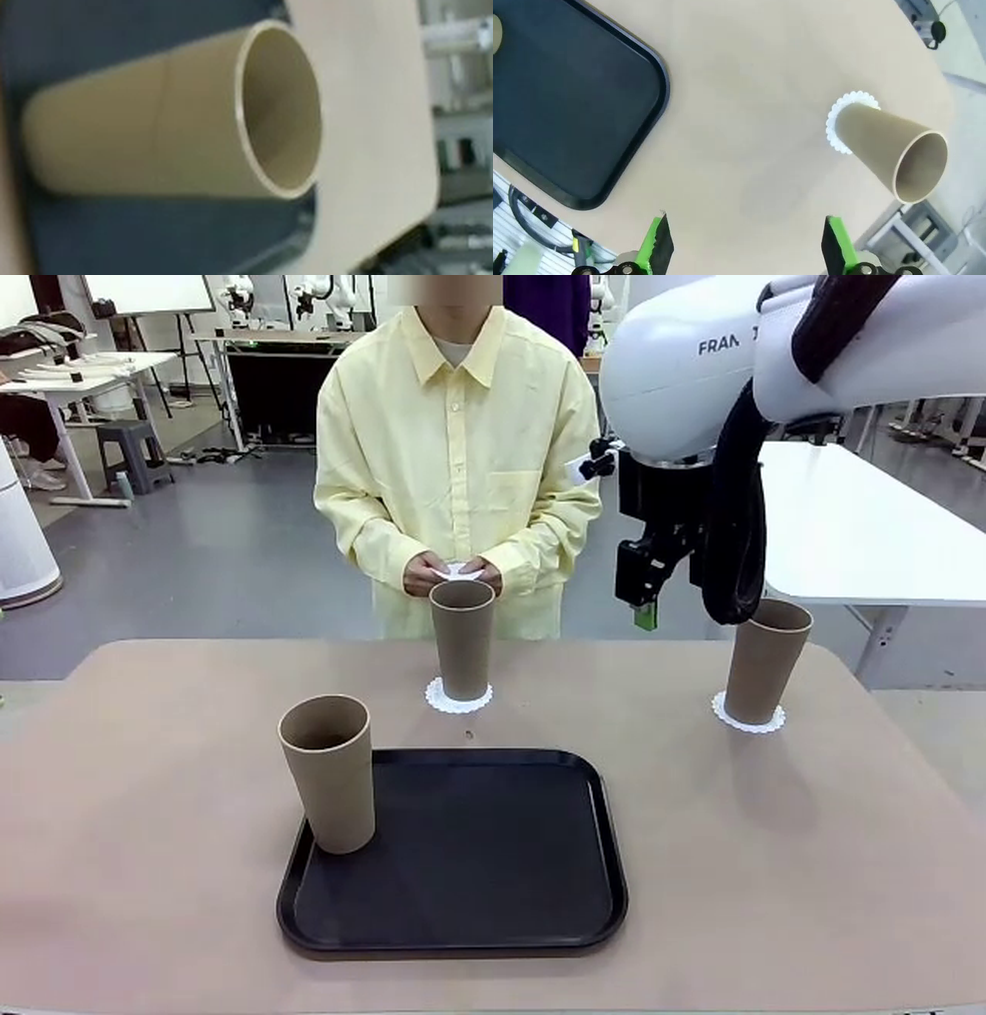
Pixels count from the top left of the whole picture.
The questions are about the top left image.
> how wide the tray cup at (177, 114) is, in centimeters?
Around 7.4 centimeters, I'd say.
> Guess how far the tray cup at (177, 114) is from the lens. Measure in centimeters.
Close to 33.3 centimeters.
